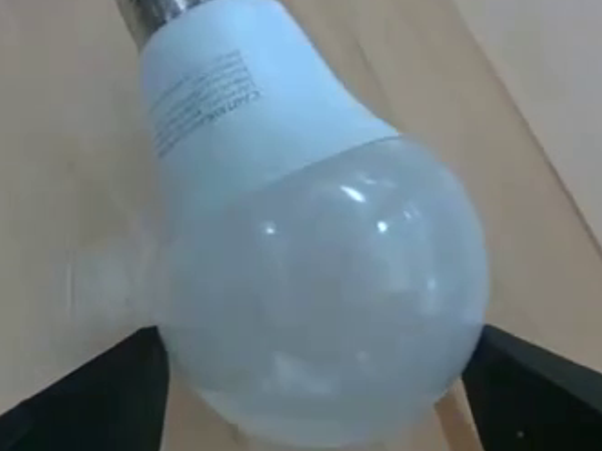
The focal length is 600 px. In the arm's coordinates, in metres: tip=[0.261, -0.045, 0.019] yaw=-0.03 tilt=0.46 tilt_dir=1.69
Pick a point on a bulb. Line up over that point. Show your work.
Bulb: at (310, 284)
Where the gripper would land: (338, 357)
Error right in the image ≈ -0.005 m
Error up in the image ≈ 0.013 m
Image right, in the arm's axes = (cos(yaw), sin(yaw)) = (cos(-0.03), sin(-0.03)) = (1.000, -0.030)
Image up, in the arm's axes = (-sin(yaw), cos(yaw)) = (0.030, 1.000)
Move = error right × image right + error up × image up = -0.005 × (1.000, -0.030) + 0.013 × (0.030, 1.000) = (-0.005, 0.013) m
Target = tip + move = (0.261, -0.045) + (-0.005, 0.013) = (0.256, -0.032) m
Length of the move = √((-0.005)² + 0.013²) = 0.014 m
Lined up before the move (within 0.02 m)? 0.014 < 0.02, so yes
